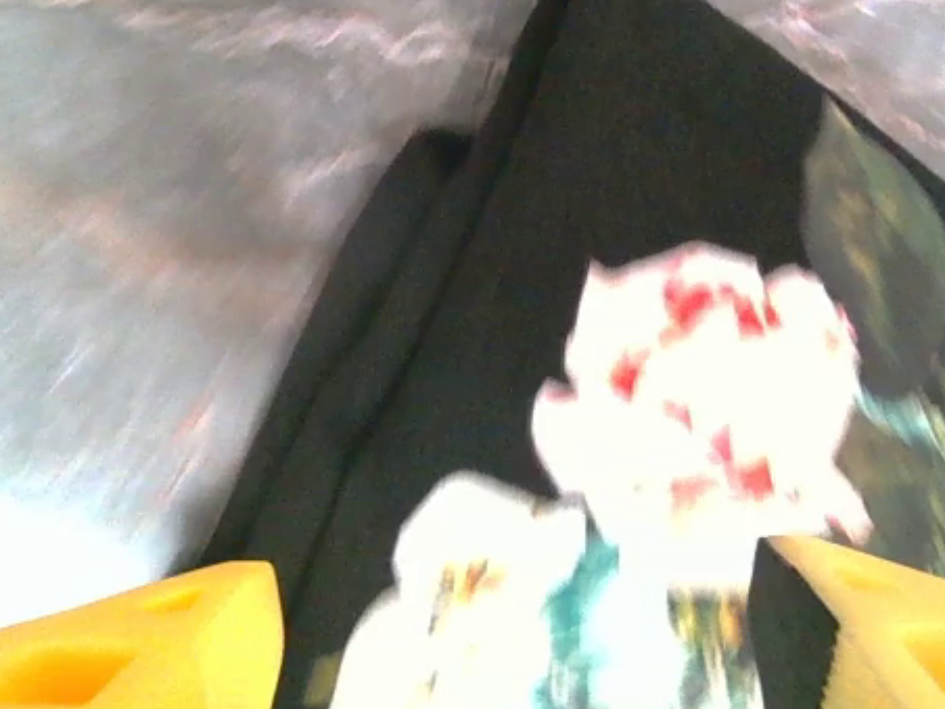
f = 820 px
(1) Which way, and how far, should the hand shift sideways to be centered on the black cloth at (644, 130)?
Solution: For the black cloth at (644, 130): 1.9 centimeters right.
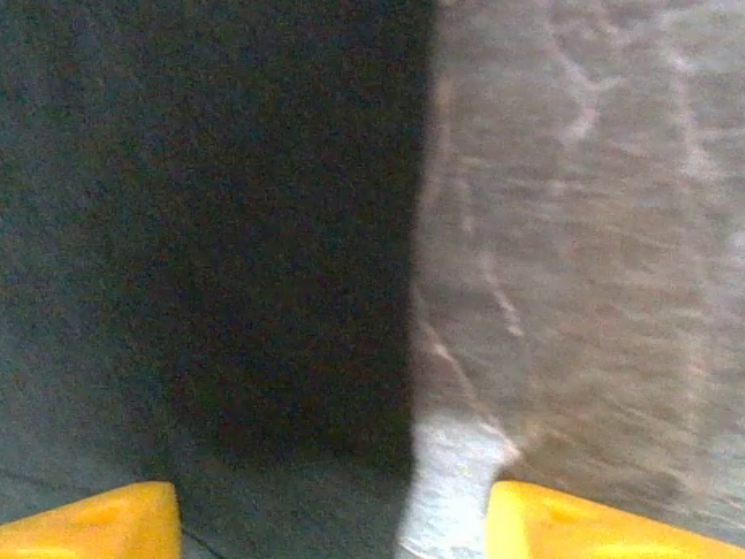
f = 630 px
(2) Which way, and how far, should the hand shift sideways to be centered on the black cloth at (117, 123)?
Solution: For the black cloth at (117, 123): 2.4 centimeters left.
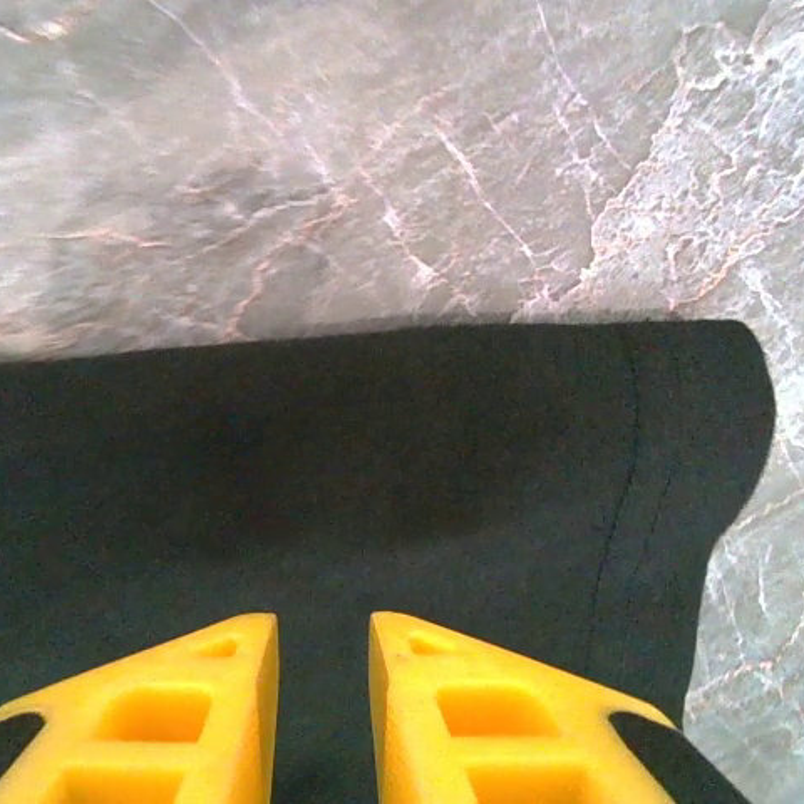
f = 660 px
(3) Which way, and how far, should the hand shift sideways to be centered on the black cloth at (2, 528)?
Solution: For the black cloth at (2, 528): 5.5 centimeters left.
